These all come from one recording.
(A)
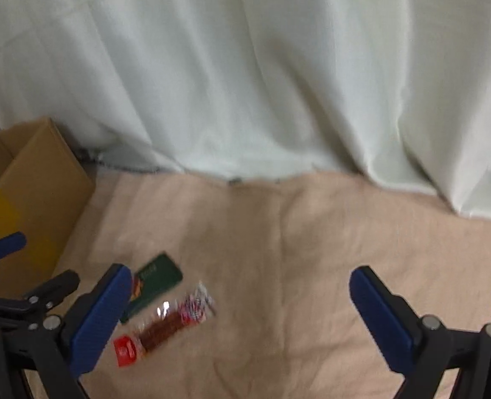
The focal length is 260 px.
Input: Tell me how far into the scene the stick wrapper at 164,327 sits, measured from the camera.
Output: Seen from the camera, the stick wrapper at 164,327 lies at a depth of 0.25m.
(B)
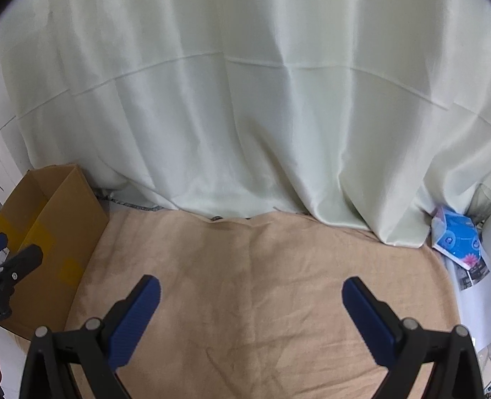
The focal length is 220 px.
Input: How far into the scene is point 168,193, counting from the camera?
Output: From where the picture was taken, point 168,193 is about 0.41m away.
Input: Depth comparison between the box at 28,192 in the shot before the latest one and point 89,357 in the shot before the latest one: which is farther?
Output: Ranking the box at 28,192 in the shot before the latest one and point 89,357 in the shot before the latest one by depth, the farther comes out as the box at 28,192 in the shot before the latest one.
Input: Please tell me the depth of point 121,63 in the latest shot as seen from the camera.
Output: Relative to the camera, point 121,63 in the latest shot sits at a depth of 0.22m.
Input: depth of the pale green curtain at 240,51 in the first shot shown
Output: The distance from the camera to the pale green curtain at 240,51 in the first shot shown is 0.27m.
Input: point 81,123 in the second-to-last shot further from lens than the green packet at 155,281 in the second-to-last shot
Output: Yes.
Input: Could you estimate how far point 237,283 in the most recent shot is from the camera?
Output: Measured from the camera, point 237,283 in the most recent shot is 0.32m away.
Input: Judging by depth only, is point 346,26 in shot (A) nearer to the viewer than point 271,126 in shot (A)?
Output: Yes.
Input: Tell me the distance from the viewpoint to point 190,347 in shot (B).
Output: The camera is separated from point 190,347 in shot (B) by 0.25m.
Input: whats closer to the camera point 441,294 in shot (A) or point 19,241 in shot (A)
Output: Of point 441,294 in shot (A) and point 19,241 in shot (A), nearest the camera position is point 19,241 in shot (A).
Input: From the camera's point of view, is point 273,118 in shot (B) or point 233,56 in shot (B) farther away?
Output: From the camera's viewpoint, the farther of point 233,56 in shot (B) and point 273,118 in shot (B) is point 273,118 in shot (B).
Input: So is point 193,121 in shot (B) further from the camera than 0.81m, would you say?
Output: No.
